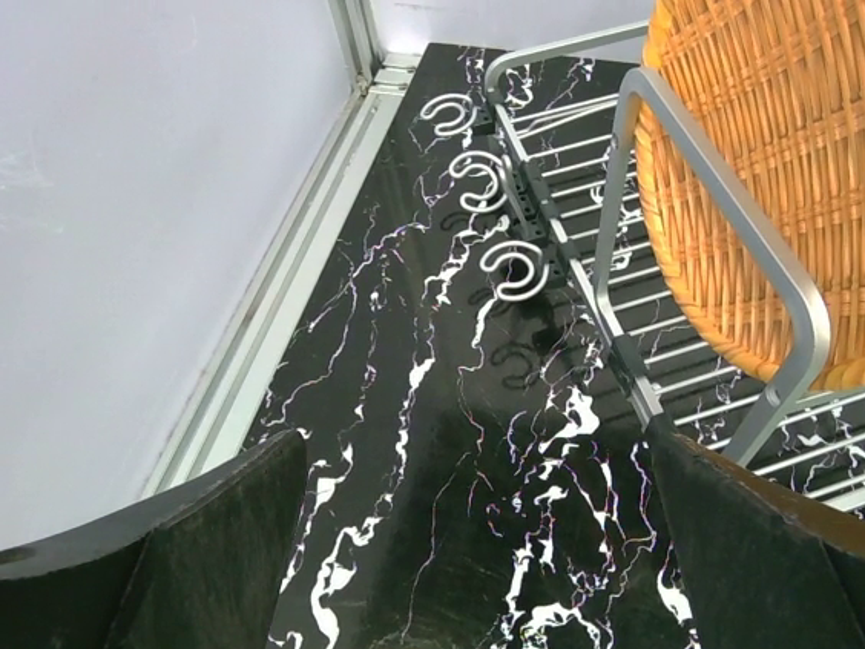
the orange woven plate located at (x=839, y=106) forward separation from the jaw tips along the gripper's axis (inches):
3.7
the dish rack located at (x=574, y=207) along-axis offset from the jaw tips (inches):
14.6
